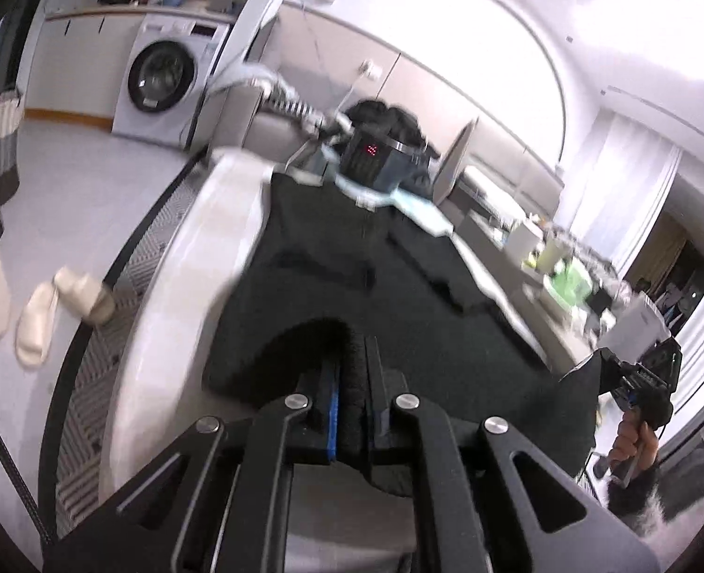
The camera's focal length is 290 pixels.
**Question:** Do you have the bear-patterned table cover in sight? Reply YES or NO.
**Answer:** NO.

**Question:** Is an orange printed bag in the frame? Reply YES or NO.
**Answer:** NO.

